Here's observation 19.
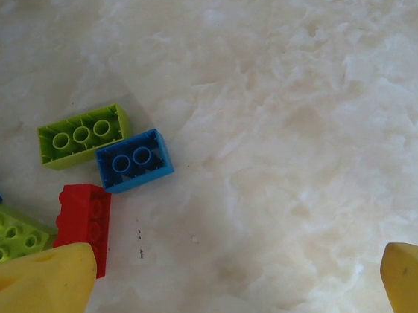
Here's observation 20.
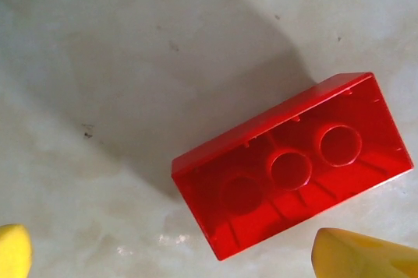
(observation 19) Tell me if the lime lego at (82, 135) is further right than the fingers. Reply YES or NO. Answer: NO
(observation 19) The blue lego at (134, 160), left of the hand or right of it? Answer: left
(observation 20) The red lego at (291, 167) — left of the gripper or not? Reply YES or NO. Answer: NO
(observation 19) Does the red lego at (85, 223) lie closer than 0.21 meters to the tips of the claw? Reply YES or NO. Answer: YES
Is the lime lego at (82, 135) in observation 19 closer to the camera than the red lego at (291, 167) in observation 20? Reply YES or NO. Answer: NO
